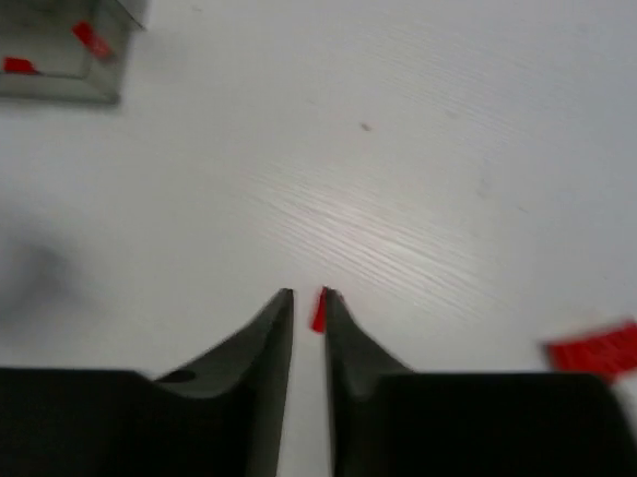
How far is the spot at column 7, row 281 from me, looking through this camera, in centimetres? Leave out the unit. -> 40
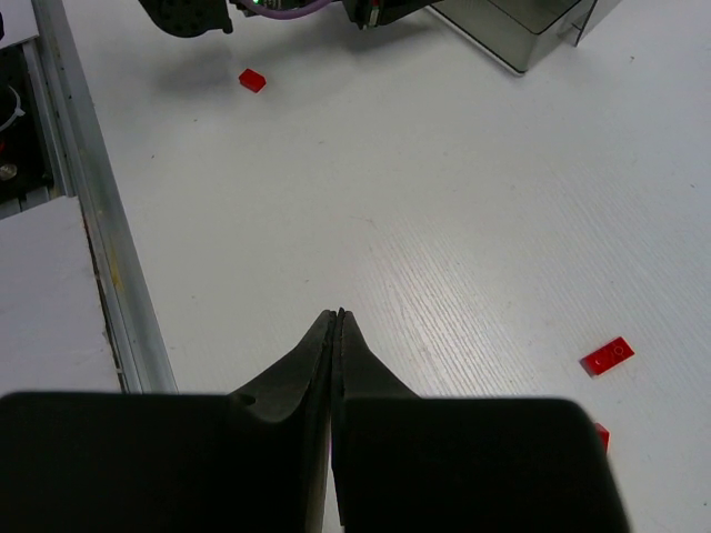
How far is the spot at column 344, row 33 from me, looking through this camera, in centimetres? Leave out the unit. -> 48
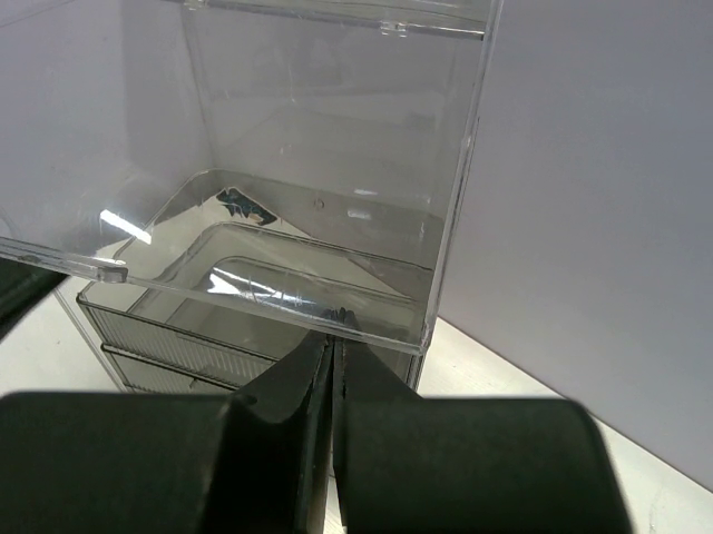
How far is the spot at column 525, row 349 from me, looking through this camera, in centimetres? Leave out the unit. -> 45
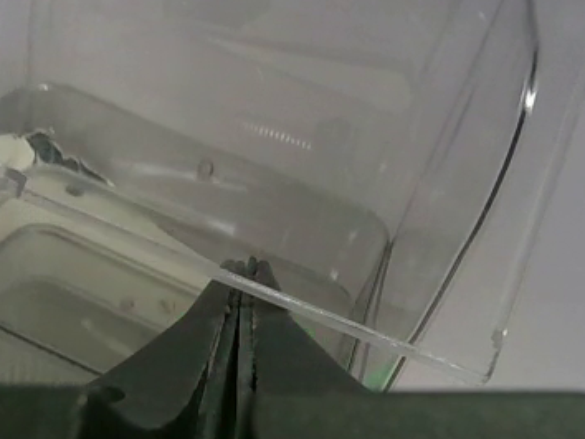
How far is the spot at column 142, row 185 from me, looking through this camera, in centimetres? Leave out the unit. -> 42
